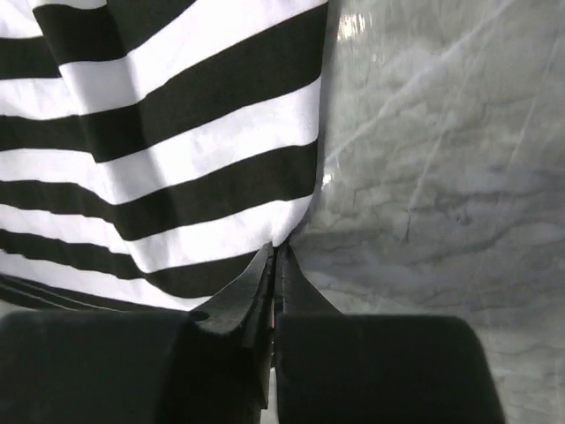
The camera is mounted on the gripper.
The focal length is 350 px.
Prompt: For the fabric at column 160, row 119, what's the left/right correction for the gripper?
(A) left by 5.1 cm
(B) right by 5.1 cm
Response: (A) left by 5.1 cm

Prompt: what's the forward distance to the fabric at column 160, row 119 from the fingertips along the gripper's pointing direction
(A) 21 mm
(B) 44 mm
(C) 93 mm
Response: (B) 44 mm

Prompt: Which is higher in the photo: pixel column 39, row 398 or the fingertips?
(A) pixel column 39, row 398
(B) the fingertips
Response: (B) the fingertips

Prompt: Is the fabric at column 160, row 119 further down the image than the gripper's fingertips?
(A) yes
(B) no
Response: (B) no

